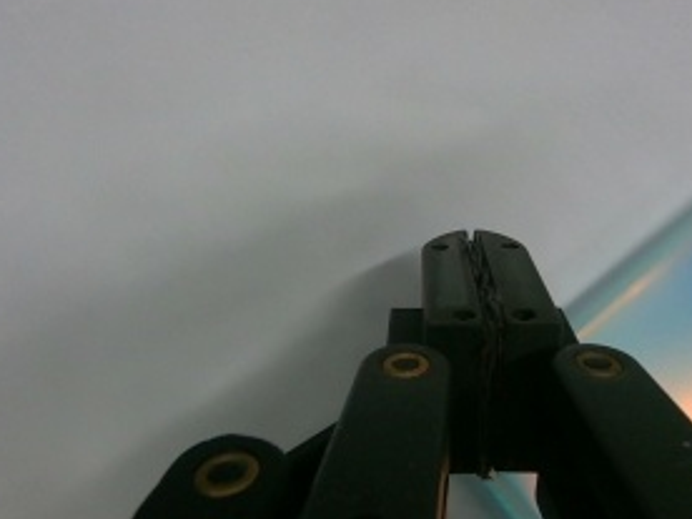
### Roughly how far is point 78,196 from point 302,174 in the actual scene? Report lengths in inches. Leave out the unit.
1.9

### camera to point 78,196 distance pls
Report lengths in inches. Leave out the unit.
4.9

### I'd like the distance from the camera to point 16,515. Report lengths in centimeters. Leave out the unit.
9.9

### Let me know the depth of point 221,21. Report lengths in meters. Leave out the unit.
0.146

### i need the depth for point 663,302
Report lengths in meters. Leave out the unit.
0.112

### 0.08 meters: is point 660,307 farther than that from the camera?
Yes.

